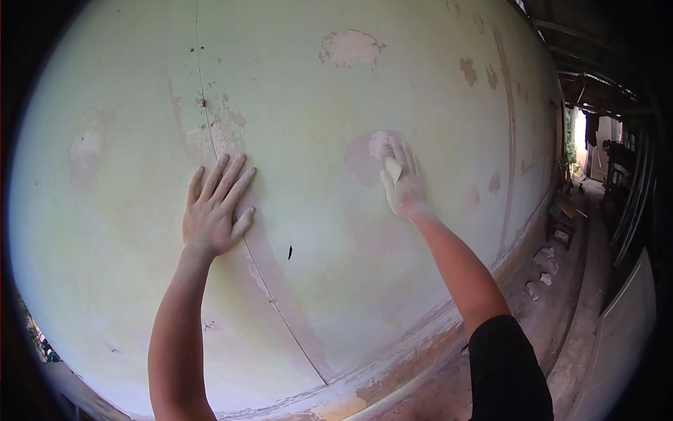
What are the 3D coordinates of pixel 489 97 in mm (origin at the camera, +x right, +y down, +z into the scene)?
(591, -476, 606)

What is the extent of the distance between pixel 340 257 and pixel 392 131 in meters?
0.309

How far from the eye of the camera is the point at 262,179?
365 millimetres

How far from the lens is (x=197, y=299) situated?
25.2 cm

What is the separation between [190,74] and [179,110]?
0.222ft

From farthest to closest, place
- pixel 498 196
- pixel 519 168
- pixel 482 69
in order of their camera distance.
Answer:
pixel 519 168, pixel 498 196, pixel 482 69

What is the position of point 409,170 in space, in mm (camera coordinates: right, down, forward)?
(157, -108, 470)

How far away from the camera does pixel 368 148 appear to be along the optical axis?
0.435 m

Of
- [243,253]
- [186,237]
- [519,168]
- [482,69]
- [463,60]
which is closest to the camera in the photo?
[186,237]

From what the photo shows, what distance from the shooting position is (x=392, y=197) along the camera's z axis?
1.524ft

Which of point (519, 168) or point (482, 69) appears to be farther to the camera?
point (519, 168)

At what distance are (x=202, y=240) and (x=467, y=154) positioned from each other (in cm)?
76.6

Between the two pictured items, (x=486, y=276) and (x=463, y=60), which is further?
(x=463, y=60)

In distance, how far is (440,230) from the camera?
0.420 meters

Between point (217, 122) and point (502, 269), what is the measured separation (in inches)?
71.85

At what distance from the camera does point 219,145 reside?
1.014 ft

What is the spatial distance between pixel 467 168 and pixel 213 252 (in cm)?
75.0

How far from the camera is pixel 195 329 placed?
0.226 metres

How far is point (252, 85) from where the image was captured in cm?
30.0

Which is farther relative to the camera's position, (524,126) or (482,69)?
(524,126)

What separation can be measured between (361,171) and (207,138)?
1.016 feet

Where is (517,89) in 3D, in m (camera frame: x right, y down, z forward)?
(0.986, -0.716, 0.730)

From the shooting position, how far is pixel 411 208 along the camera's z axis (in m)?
0.456
